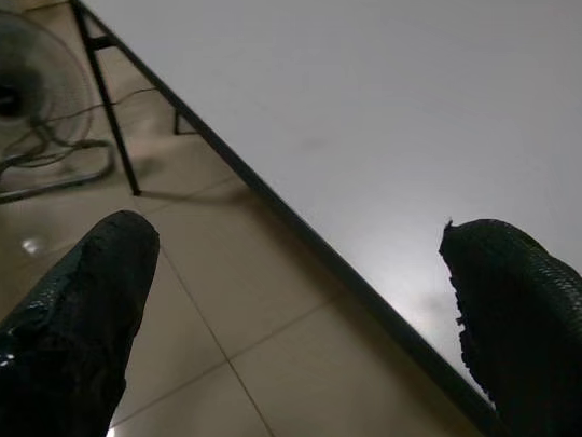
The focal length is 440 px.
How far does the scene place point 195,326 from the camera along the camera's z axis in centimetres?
95.4

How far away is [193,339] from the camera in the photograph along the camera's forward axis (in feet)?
3.059

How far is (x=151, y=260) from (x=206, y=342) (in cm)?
88.2

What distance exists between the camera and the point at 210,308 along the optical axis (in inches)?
38.77

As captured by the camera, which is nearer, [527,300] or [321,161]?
[527,300]

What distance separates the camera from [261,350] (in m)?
0.914

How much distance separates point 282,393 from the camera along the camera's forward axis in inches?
33.87

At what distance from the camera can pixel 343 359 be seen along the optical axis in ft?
2.948

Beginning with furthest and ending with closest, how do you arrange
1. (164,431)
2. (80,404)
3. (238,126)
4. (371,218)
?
(164,431) → (238,126) → (371,218) → (80,404)

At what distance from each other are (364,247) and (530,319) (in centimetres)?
12.2

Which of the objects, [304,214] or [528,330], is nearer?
[528,330]

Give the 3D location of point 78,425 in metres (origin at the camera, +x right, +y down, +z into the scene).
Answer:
(-0.031, 0.030, 0.064)

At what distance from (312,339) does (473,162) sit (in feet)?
2.479

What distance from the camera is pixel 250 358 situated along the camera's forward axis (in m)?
0.902

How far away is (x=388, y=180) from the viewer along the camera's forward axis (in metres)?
0.223

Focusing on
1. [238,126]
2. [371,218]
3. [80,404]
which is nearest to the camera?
[80,404]

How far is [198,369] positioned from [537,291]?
897mm

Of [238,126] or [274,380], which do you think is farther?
[274,380]

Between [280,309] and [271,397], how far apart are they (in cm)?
19.0

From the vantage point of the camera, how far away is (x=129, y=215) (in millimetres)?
95

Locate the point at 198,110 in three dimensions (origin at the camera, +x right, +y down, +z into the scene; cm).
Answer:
(-6.1, -7.1, 28.5)

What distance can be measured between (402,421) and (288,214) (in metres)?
0.756

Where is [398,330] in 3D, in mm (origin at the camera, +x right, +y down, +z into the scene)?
(41, 43, 173)
